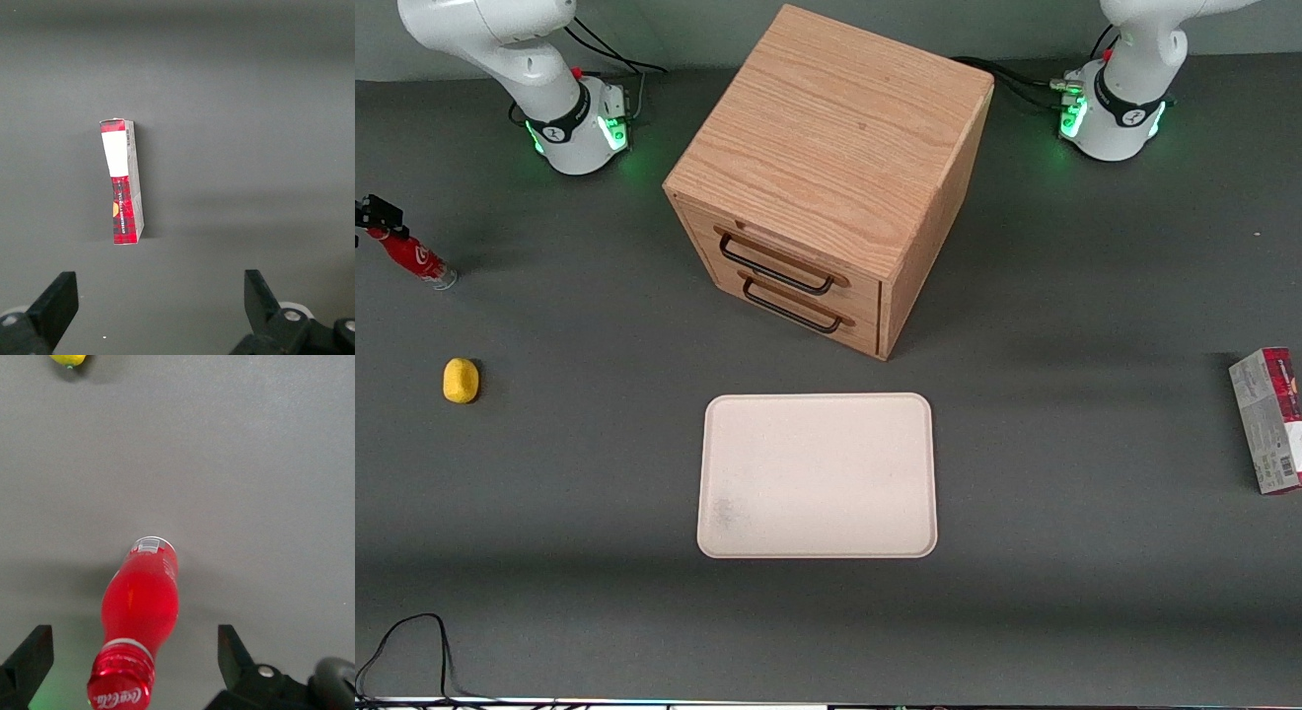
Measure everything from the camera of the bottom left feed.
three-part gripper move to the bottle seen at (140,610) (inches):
right: 0.2, up: 0.2, forward: 0.5
